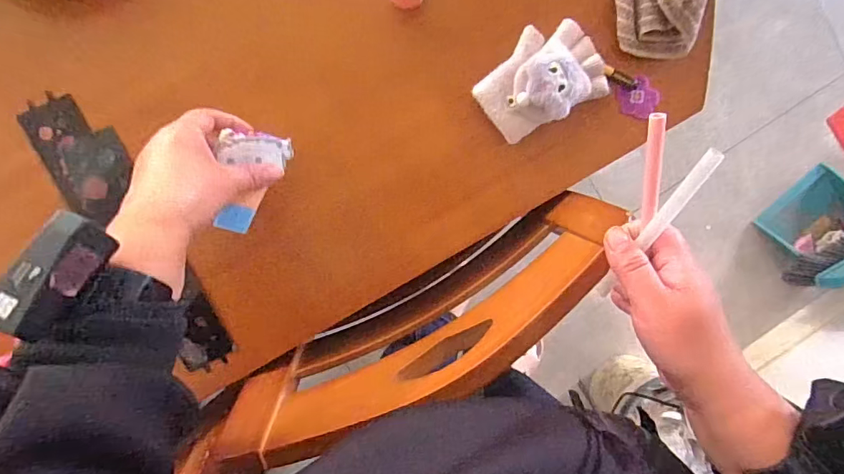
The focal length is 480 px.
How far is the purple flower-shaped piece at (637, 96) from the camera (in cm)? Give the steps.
Edges: (615, 97), (660, 97)
True span ~ 4.8 cm
Apparent span = 660 - 615 = 45 px
Distance = focal length * true span / apparent span = 480 * 4.8 / 45 = 51.2 cm
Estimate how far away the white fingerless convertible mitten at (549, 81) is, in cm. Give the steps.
Edges: (479, 106), (594, 43)
True span ~ 12.9 cm
Apparent span = sqrt((594 - 479)**2 + (106 - 43)**2) = 131 px
Distance = focal length * true span / apparent span = 480 * 12.9 / 131 = 47.3 cm
